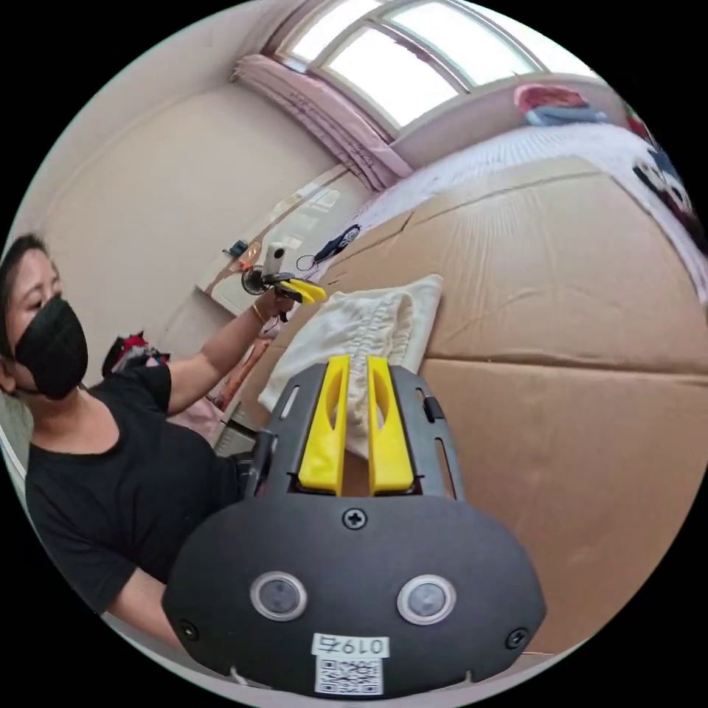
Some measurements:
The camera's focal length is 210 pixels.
Q: Check whether the surface at (357, 279) lies at a greater depth than the surface at (296, 230).
A: no
Q: If I'm looking through this camera, how far away is the surface at (526, 391) in mm?
A: 201mm
Q: closer to camera: the surface at (425, 299) or the surface at (316, 273)?
A: the surface at (425, 299)
Q: How far do you reckon the surface at (351, 233) is from the surface at (357, 279) in mm?
A: 1118mm
Q: How far away from the viewer does the surface at (351, 233) sit in mm?
A: 1634mm
Q: Estimate depth: the surface at (520, 339). Measure in mm.
A: 239mm
Q: What's the straight distance from the surface at (425, 299) over to the surface at (316, 273) in mm?
A: 1445mm
